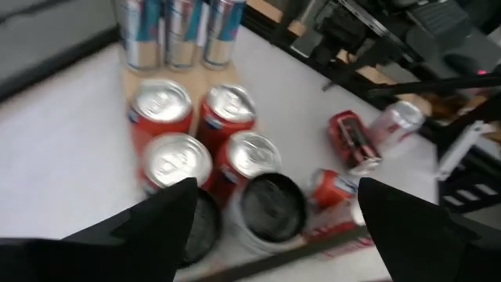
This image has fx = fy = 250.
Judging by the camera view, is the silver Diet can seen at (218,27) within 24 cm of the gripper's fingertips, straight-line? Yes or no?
No
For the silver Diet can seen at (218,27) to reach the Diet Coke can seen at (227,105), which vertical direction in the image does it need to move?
down
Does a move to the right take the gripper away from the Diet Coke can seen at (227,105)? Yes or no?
Yes
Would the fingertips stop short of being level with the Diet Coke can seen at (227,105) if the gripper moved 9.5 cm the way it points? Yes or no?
Yes
